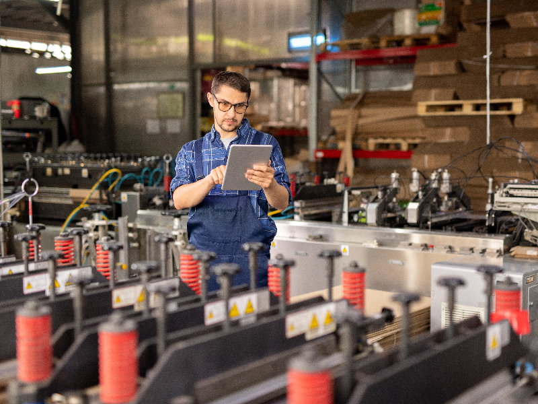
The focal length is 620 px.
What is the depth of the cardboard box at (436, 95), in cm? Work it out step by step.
Opposite edges: (412, 96), (455, 93)
True size ≈ 38.2 cm
Apparent size = √((455 − 412)² + (96 − 93)²) = 43 px
Distance = focal length × true size ÷ apparent size = 620 × 38.2 ÷ 43 = 550.8 cm
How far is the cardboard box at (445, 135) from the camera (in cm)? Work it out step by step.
Opposite edges: (425, 134), (470, 134)
True size ≈ 38.3 cm
Apparent size = 470 − 425 = 45 px
Distance = focal length × true size ÷ apparent size = 620 × 38.3 ÷ 45 = 527.7 cm
